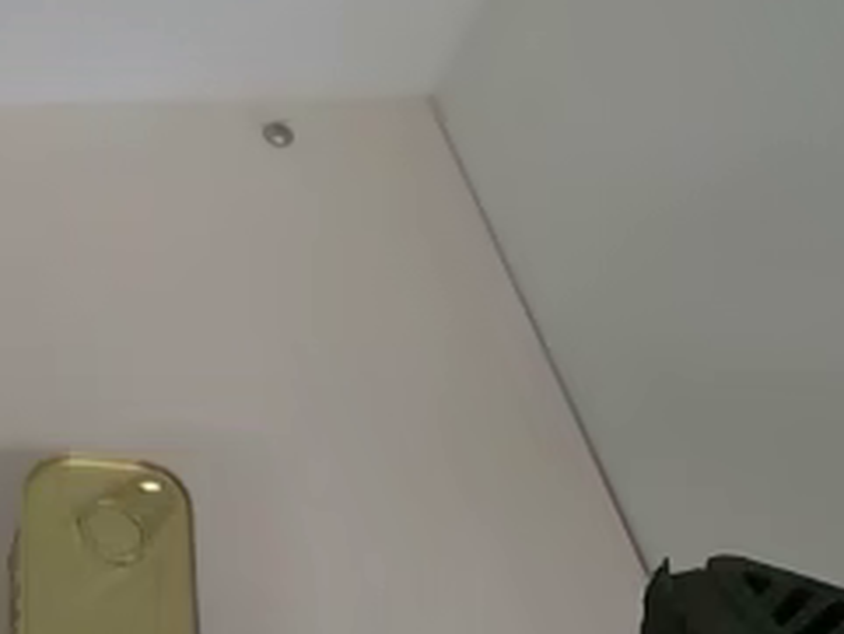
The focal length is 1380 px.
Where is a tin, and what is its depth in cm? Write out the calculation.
Location: (110, 618)
Edge pixels: (12, 623), (197, 623)
Span in pixels = 197 - 12 = 185 px
Physical span ≈ 5.7 cm
Distance = focal length × physical span / span in pixels = 1380 × 5.7 / 185 = 42.5 cm
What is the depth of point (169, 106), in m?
0.612
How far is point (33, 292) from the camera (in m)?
0.539
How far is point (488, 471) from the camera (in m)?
0.555
